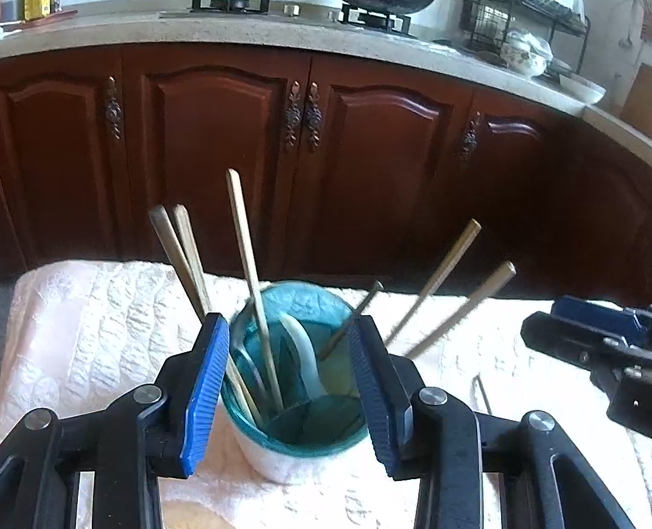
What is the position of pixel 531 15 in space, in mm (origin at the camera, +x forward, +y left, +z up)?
(1035, -815, 911)

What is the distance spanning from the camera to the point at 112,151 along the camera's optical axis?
72.9 cm

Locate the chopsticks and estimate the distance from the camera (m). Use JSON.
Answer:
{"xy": [249, 259], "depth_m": 0.250}

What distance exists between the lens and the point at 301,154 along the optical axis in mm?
830

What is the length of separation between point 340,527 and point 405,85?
80.6 cm

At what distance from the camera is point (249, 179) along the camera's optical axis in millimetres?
847

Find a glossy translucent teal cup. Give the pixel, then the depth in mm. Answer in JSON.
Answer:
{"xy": [298, 424], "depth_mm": 253}

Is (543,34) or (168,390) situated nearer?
(168,390)

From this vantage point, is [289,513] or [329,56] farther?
[329,56]

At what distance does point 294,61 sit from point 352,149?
0.25 meters

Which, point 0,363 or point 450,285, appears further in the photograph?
point 450,285

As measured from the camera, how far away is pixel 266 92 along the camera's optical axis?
2.368 feet

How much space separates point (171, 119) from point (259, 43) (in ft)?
0.83

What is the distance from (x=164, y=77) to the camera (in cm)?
65.3

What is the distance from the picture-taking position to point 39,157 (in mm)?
687

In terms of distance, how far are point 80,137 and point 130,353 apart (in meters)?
0.63

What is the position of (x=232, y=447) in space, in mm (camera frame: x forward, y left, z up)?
(304, 80, -167)

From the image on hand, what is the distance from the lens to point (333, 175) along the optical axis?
0.88m

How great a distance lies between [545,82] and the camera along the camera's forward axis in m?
0.87
